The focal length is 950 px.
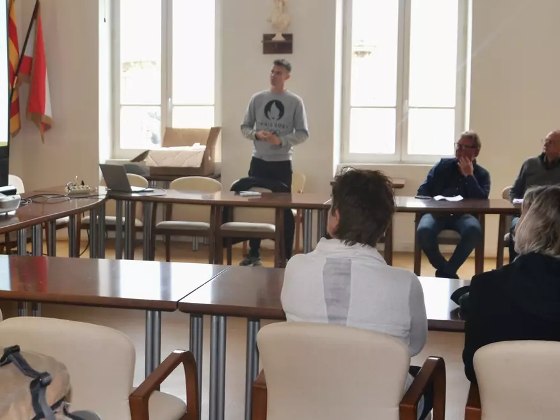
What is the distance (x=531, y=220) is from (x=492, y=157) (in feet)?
22.1

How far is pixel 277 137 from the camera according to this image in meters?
7.85

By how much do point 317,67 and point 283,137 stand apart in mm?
1783

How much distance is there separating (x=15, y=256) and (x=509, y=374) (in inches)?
98.5

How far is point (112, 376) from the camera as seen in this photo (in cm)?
276

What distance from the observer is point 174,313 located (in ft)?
22.3

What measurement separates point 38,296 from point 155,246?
446 cm

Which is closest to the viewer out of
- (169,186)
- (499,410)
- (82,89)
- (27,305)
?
(499,410)

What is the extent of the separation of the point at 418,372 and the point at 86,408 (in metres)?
1.06

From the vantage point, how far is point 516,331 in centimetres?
294

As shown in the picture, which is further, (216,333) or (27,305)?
(27,305)

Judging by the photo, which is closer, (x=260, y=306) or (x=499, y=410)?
(x=499, y=410)

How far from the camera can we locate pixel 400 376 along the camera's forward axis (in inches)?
108

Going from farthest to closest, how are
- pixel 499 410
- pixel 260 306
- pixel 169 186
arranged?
pixel 169 186, pixel 260 306, pixel 499 410

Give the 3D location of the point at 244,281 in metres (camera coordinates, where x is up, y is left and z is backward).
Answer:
(-0.29, 0.14, -3.82)

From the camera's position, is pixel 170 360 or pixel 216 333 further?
pixel 216 333

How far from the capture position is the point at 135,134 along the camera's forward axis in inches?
403

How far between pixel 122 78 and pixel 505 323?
782cm

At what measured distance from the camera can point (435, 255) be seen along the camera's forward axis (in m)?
7.33

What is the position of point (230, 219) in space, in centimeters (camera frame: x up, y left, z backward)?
(-8, 40, -772)

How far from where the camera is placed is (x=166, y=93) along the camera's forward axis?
1011cm

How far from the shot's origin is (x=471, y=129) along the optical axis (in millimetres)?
9593

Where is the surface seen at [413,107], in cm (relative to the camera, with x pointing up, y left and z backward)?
(103, -132, -992)
